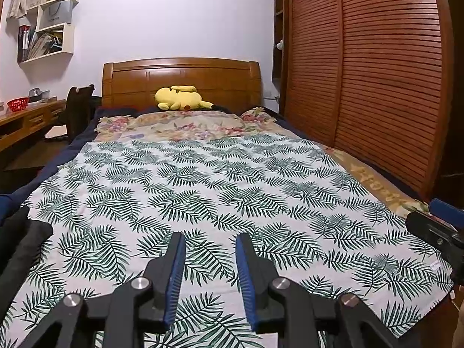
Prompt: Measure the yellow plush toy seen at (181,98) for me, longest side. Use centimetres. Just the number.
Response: 39

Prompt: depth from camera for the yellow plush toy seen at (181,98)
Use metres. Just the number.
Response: 1.76

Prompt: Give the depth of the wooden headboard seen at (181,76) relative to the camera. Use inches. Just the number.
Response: 74

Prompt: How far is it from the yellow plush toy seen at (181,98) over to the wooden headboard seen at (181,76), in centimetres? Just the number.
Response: 30

